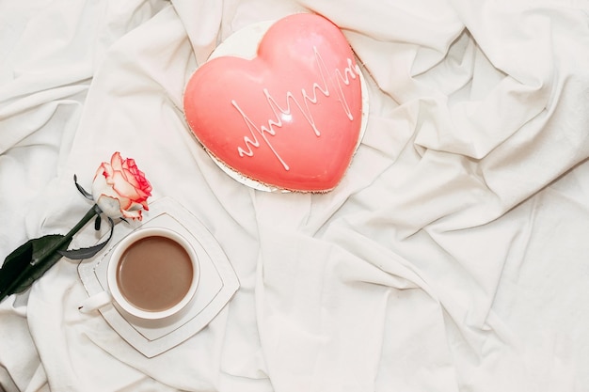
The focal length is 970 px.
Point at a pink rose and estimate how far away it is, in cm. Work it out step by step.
Position in the image: (120, 188)
Edges: (110, 159), (135, 218)
Apparent size = sqrt((135 - 110)**2 + (218 - 159)**2) = 64 px
Real size ~ 6.2 cm
Depth = focal length * real size / apparent size = 970 * 6.2 / 64 = 94.0 cm
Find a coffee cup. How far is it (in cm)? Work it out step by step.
Position in the image: (150, 275)
Edges: (82, 311), (194, 251)
Apparent size = sqrt((194 - 82)**2 + (311 - 251)**2) = 127 px
Real size ~ 12.9 cm
Depth = focal length * real size / apparent size = 970 * 12.9 / 127 = 98.5 cm
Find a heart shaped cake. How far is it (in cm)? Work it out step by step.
Position in the image: (281, 107)
Edges: (202, 145), (358, 70)
Apparent size = sqrt((358 - 202)**2 + (145 - 70)**2) = 173 px
Real size ~ 17.9 cm
Depth = focal length * real size / apparent size = 970 * 17.9 / 173 = 100.4 cm
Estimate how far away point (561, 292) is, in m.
1.045
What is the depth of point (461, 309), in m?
1.027
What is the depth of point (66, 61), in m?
1.071
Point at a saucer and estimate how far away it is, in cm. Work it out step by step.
Position in the image: (204, 295)
Edges: (125, 338), (206, 229)
Apparent size = sqrt((206 - 125)**2 + (338 - 229)**2) = 136 px
Real size ~ 14.4 cm
Depth = focal length * real size / apparent size = 970 * 14.4 / 136 = 102.7 cm
